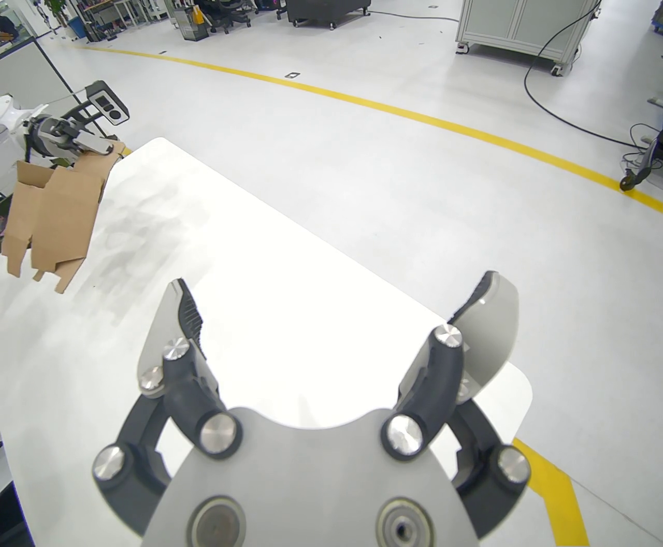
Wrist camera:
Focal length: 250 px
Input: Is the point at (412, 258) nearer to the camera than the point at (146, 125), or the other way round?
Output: point at (412, 258)
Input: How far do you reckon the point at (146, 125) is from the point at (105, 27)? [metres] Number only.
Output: 2.81
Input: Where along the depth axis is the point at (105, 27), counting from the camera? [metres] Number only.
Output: 2.86
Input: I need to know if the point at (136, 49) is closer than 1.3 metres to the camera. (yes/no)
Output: No
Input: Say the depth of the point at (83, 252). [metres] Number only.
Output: 0.33
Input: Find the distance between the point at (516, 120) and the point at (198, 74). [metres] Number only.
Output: 2.70
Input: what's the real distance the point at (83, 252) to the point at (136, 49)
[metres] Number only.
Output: 3.77
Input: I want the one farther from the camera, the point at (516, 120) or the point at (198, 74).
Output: point at (198, 74)
